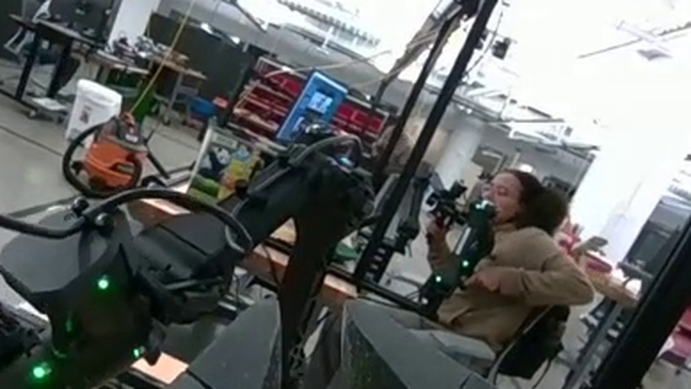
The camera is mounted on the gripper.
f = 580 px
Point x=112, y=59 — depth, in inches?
217.2 inches.
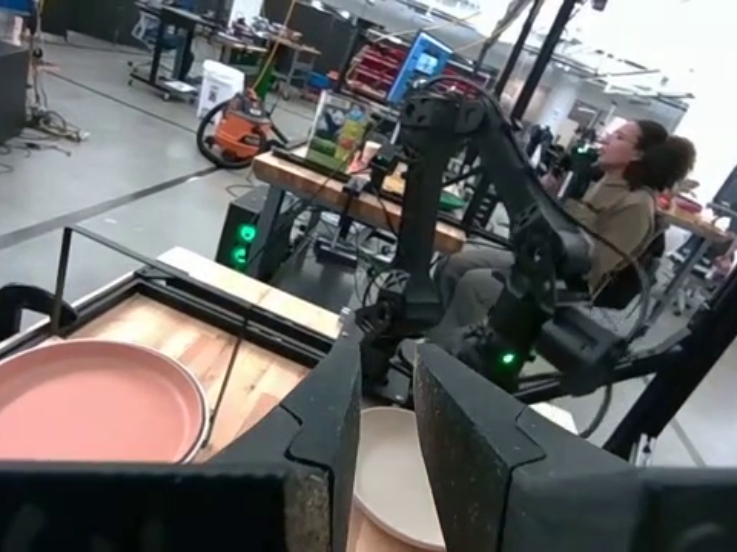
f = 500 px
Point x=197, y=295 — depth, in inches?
30.1 inches.
